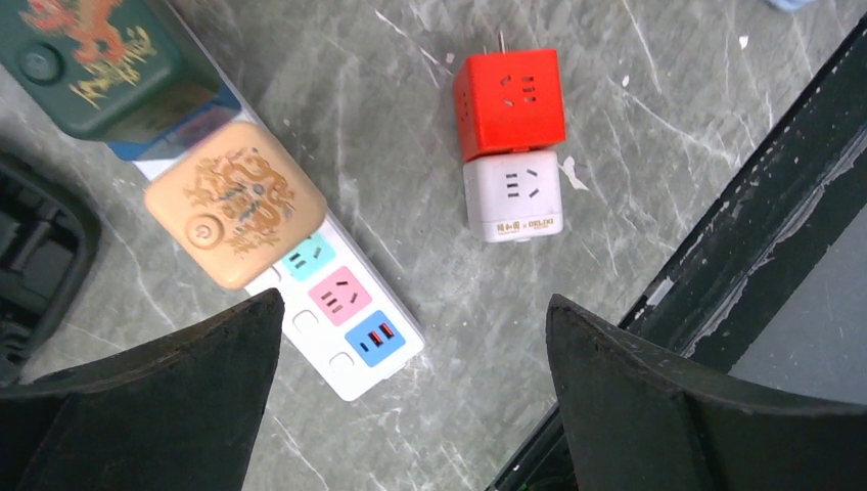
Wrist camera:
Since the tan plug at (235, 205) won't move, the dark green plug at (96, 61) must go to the right in the image to meet it.
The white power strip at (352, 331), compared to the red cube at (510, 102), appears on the left side in the image.
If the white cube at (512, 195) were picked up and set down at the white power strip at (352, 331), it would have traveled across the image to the left.
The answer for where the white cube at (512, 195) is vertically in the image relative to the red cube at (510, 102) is down.
